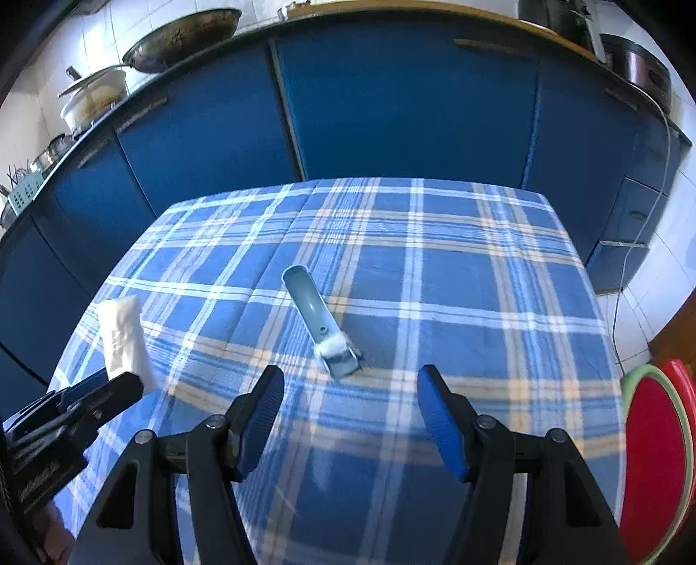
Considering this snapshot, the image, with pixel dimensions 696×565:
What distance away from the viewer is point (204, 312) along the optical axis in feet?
0.620

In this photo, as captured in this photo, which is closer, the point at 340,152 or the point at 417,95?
the point at 417,95

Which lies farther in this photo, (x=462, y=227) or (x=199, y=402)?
(x=462, y=227)

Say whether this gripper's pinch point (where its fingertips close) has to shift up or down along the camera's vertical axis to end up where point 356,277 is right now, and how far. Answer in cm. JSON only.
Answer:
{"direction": "up", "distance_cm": 5.4}

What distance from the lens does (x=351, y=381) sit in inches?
5.57

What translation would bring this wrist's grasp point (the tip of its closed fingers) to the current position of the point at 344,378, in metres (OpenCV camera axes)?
(-0.004, 0.006, 0.014)

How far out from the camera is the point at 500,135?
14.51 inches

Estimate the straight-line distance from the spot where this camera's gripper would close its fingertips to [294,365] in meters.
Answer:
0.040

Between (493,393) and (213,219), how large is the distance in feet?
1.078

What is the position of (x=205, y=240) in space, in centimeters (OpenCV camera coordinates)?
(-15.8, -6.8, 25.8)

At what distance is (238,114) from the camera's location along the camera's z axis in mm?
351

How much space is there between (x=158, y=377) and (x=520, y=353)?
0.808 feet

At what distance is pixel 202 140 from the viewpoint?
377 millimetres

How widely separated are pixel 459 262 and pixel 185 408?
0.217 meters

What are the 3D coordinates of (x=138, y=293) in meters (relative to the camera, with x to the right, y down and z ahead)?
(-0.227, -0.009, 0.223)

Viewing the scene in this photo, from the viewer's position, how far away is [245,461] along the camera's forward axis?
66 mm

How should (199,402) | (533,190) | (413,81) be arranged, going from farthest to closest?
(533,190), (413,81), (199,402)

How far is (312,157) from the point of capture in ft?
1.410

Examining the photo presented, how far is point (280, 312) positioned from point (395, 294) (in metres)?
0.078

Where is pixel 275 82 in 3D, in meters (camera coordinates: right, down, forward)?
(-0.121, -0.359, 0.315)

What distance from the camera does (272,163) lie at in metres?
0.436

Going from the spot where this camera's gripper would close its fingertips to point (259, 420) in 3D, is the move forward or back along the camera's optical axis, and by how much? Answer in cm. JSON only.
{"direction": "back", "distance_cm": 4.6}

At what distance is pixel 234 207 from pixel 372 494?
1.058 ft

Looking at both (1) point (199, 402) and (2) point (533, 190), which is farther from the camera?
(2) point (533, 190)

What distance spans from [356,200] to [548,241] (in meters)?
0.191

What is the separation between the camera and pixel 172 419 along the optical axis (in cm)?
13.5

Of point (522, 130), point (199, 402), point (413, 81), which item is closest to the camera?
point (199, 402)
